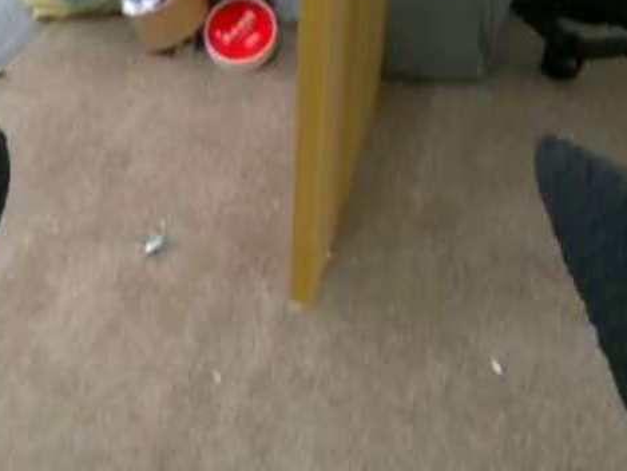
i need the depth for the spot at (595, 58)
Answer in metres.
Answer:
Around 1.047 metres.
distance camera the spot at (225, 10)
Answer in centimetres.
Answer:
Around 101.6 centimetres.
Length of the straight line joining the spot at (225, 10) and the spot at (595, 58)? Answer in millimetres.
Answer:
Around 577 millimetres.
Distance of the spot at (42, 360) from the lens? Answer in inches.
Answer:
Around 24.2 inches.
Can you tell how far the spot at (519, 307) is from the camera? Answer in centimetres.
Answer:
Around 70.4 centimetres.
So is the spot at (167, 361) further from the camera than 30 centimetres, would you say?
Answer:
Yep.
